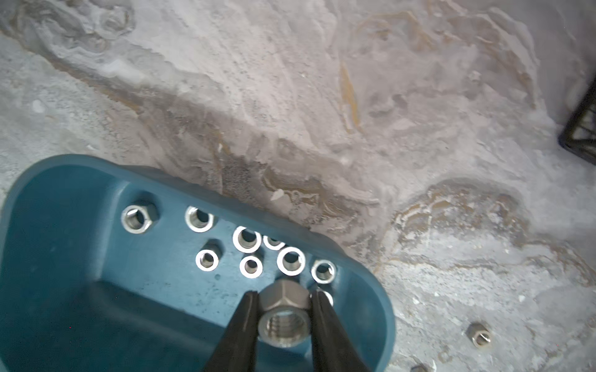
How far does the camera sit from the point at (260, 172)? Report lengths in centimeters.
18.0 cm
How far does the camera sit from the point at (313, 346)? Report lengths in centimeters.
7.7 cm
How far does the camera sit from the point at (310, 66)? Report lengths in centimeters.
16.9 cm
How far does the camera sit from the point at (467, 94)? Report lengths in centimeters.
16.9 cm
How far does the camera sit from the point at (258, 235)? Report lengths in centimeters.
17.9 cm
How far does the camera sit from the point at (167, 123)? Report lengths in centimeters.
17.7 cm
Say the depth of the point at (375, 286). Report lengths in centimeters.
12.3 cm
